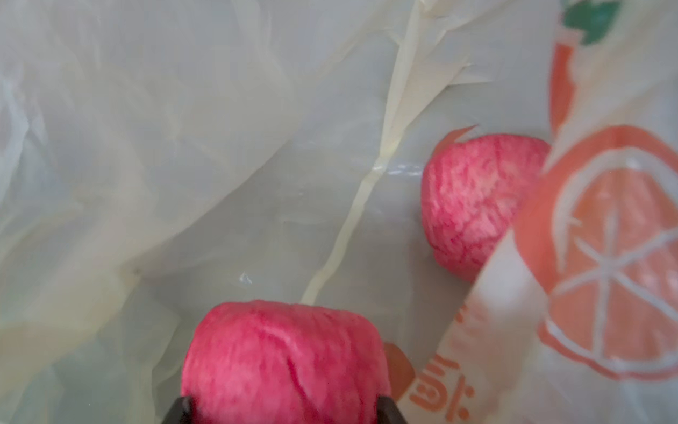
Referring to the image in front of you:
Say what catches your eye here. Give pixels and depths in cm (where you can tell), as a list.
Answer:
- bag (128, 114)
- red apple (284, 381): 7.6 cm

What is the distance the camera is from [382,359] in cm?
9.2

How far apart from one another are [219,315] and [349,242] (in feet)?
0.52

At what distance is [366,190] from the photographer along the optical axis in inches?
9.89

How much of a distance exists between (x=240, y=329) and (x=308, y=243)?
0.535 ft

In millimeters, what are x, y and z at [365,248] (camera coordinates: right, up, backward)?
(15, -22, -236)

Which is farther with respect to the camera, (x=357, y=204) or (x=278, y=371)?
(x=357, y=204)

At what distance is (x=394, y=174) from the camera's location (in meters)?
0.25

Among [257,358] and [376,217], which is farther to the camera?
[376,217]

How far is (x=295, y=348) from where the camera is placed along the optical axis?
0.264 ft

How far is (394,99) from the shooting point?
272mm

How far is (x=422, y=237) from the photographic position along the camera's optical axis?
0.23m

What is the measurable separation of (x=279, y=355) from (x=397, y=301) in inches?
5.88

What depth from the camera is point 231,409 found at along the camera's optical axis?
0.07m

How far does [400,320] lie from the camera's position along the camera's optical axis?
215mm

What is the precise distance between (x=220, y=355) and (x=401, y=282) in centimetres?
15.8

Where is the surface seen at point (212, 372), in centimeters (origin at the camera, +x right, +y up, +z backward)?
(-2.9, -3.4, -7.8)
